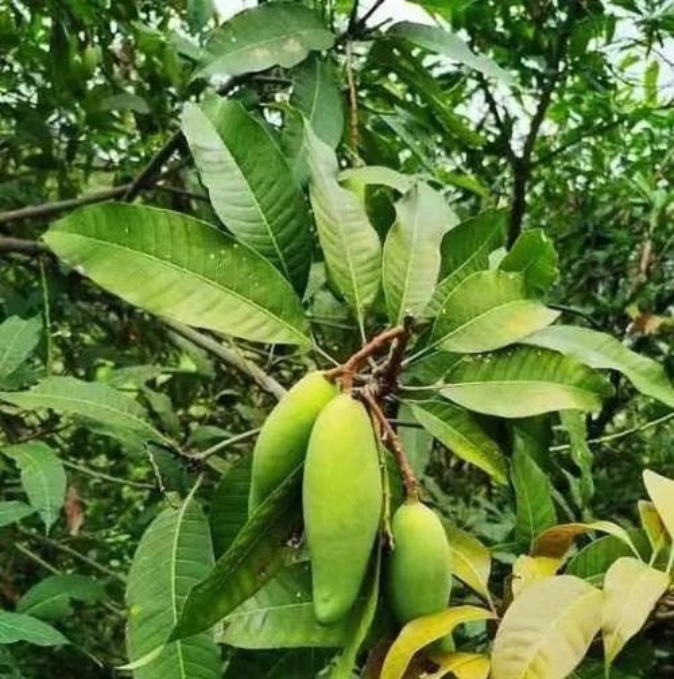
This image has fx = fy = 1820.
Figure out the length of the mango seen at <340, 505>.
13.2 cm
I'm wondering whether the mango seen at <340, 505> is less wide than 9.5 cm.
Yes
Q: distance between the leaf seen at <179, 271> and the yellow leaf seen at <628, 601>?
36.6 cm
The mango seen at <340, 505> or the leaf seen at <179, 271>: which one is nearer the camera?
The mango
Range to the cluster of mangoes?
105.5 cm
